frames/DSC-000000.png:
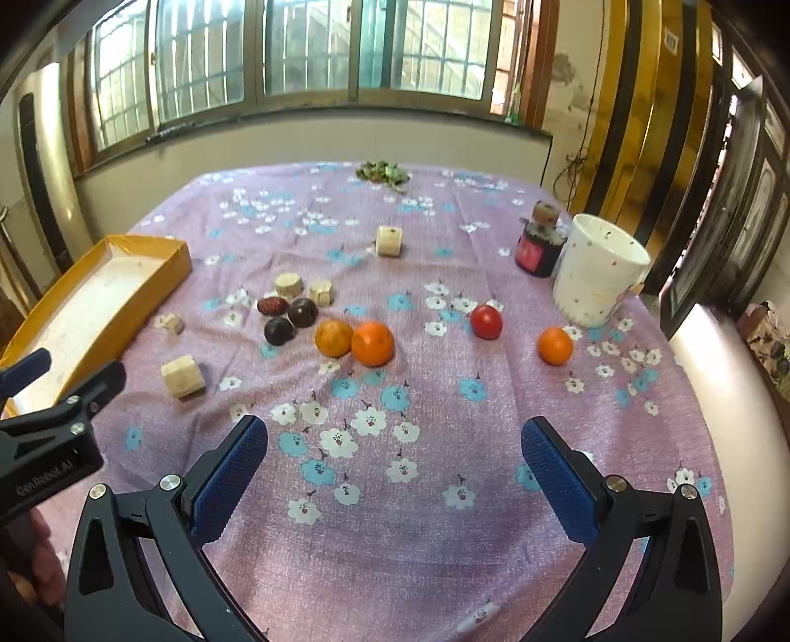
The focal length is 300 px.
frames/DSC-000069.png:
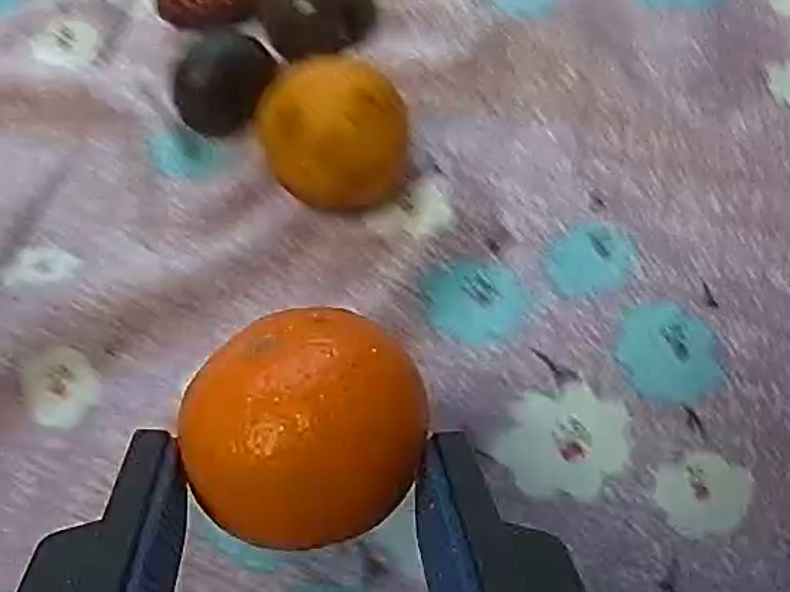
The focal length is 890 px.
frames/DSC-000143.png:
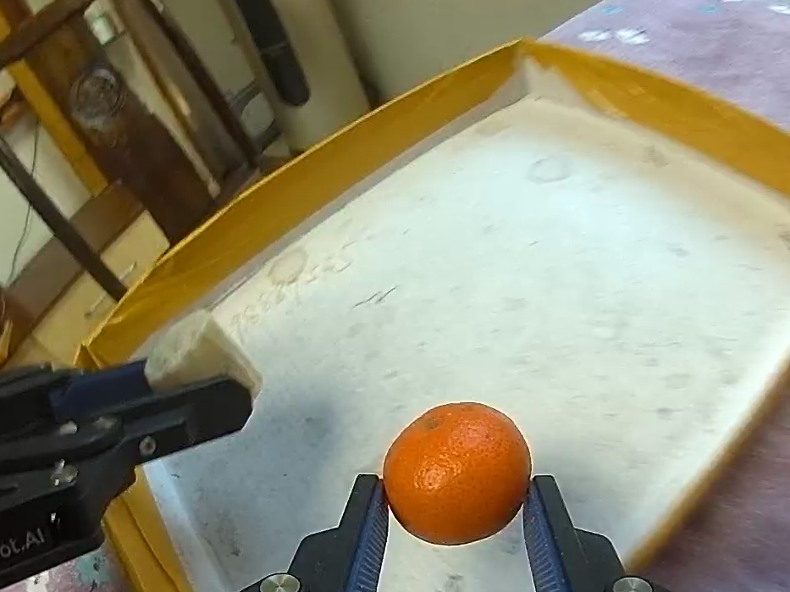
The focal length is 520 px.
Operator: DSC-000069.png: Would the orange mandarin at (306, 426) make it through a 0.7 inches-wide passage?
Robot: no
